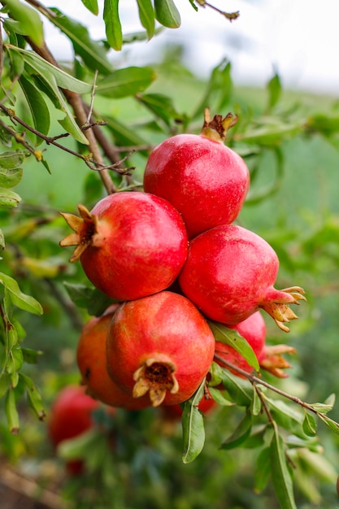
Q1. What is the distance between the camera and the pomegranate calyx at x=80, y=230?
A1. Its depth is about 24.7 inches.

Q2. How far off is the cluster of pomegranates at x=175, y=275 from the pomegranate calyx at x=80, y=230?
A2. Somewhere around 3.1 inches.

Q3. Camera-to-green leaf at x=193, y=427 range?
A3. 25.7 inches or so.

Q4. what is distance of the ripe red fruit at x=128, y=243 to the camera
A4. Estimated at 24.3 inches.

Q5. Are the camera and the cluster of pomegranates at x=175, y=275 separated by more than 20 inches? (yes/no)
A5. Yes.

Q6. From the camera, how far is point x=164, y=159?
A6. About 26.6 inches from the camera.

Q7. How far is the green leaf at x=193, y=427 from point x=164, y=159?
A7. I get 8.2 inches.

